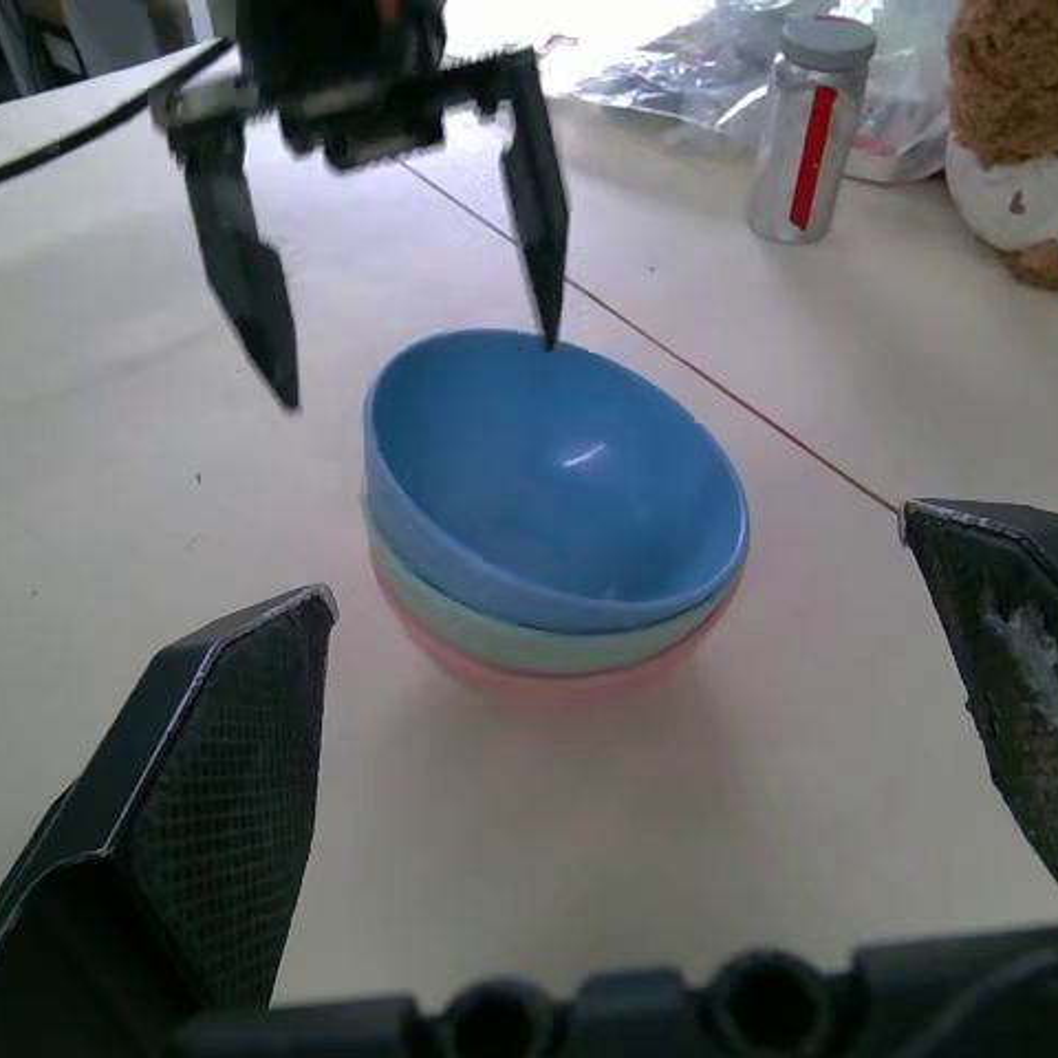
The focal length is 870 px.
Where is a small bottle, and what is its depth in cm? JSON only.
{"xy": [825, 54], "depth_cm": 43.5}
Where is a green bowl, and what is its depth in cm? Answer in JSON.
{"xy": [516, 649], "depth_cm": 23.5}
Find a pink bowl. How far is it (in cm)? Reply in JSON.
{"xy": [461, 666], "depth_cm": 25.3}
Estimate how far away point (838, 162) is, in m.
0.474
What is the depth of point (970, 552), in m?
0.084
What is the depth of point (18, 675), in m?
0.312
